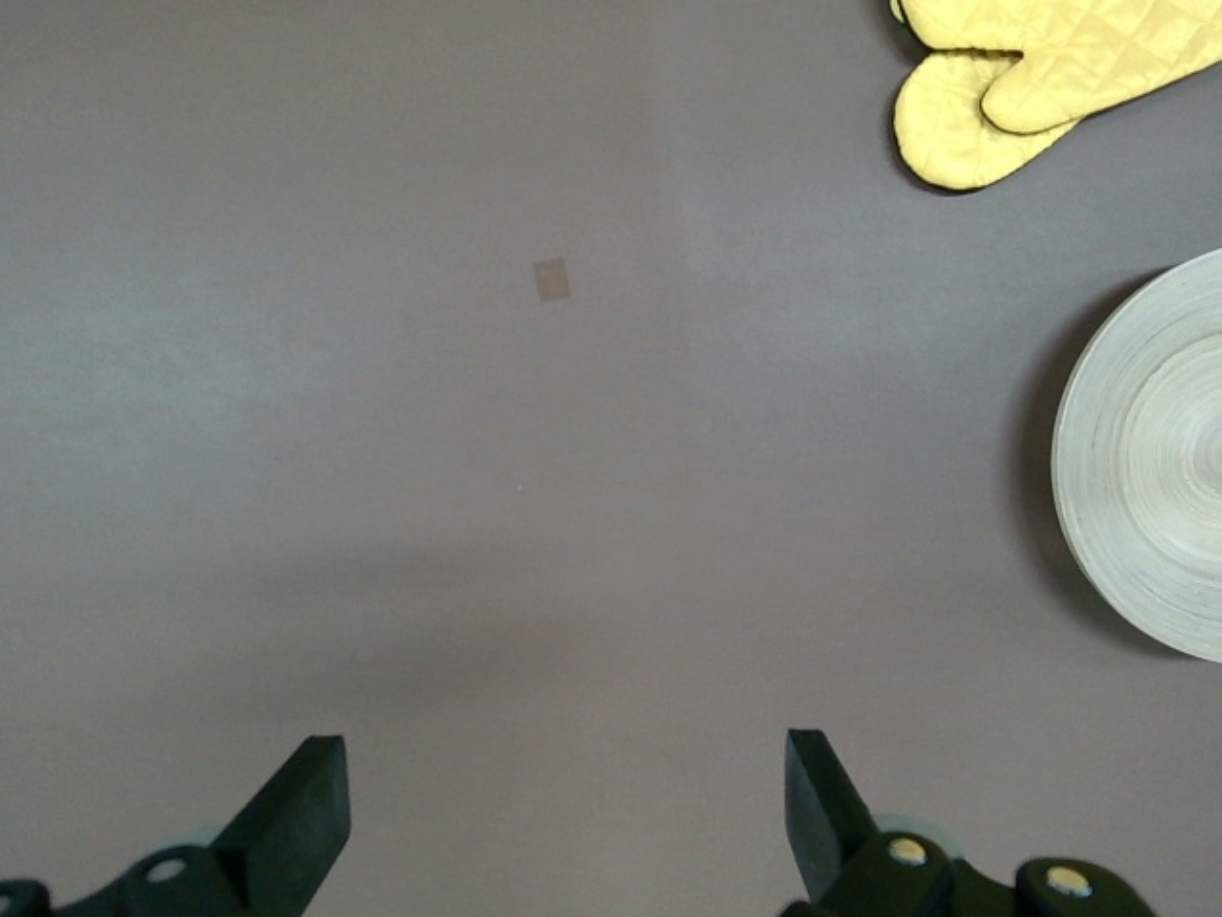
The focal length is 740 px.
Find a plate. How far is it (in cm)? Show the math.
Location: (1138, 419)
Endpoints: (1137, 293), (1137, 625)
Span in the image = 625 - 293 = 332 px
True span ≈ 23.5 cm
Distance = focal length · true span / span in the image = 740 · 23.5 / 332 = 52.4 cm
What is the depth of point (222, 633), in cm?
58.2
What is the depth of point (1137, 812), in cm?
57.5
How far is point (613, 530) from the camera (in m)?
0.566
